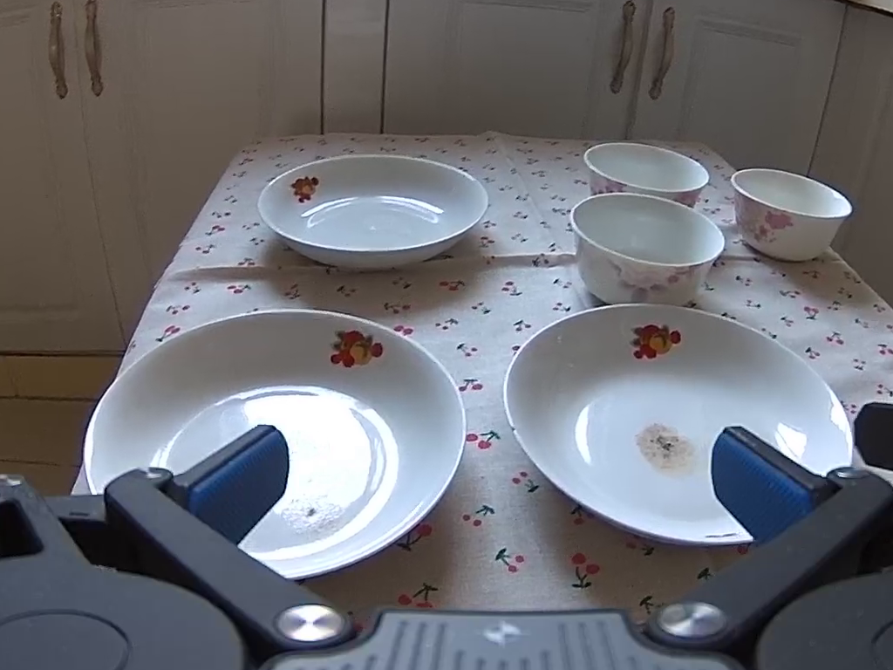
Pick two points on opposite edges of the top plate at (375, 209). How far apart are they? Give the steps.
True size ≈ 17.9 cm
Edges: (259, 211), (485, 211)
Size in pixels = 485 - 259 = 226 px
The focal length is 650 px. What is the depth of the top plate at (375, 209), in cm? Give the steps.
Depth = focal length × true size / size in pixels = 650 × 17.9 / 226 = 51.5 cm
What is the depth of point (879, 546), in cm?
8.0
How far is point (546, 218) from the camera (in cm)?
57.6
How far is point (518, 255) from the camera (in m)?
0.49
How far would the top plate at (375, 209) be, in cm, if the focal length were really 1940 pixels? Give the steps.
Depth = focal length × true size / size in pixels = 1940 × 17.9 / 226 = 153.7 cm
